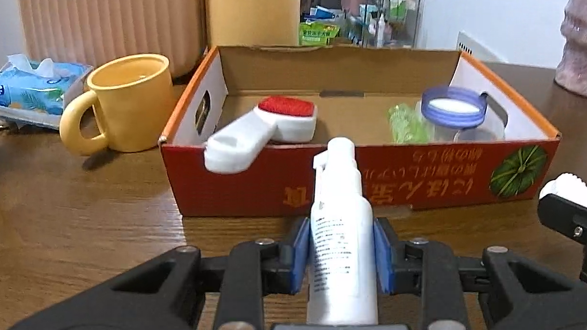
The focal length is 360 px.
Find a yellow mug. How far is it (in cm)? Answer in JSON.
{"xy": [131, 96], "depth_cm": 30.6}
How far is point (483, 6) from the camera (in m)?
1.337
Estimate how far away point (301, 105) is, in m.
0.328
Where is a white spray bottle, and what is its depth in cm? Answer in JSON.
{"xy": [343, 267], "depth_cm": 12.2}
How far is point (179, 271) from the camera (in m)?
0.080
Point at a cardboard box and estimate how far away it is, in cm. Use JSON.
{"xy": [353, 85], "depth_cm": 47.3}
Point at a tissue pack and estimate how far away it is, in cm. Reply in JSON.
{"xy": [40, 102], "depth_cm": 32.3}
